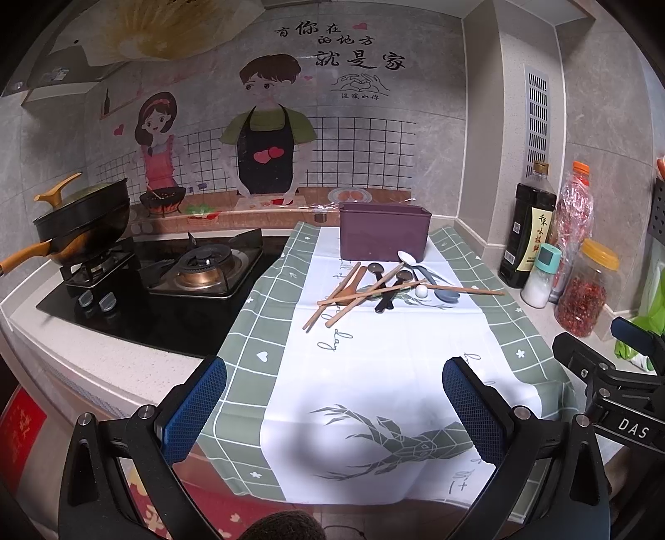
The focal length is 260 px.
Prompt: In this gripper camera view, is the purple rectangular bin at column 375, row 231 narrow enough to fit between fingers that open to 30 cm?
A: No
B: Yes
Response: B

Prompt: depth check: moving the purple rectangular bin at column 375, row 231 to the green-and-white cloth at column 343, row 413, does it go closer to the camera or farther from it?
A: closer
B: farther
Response: A

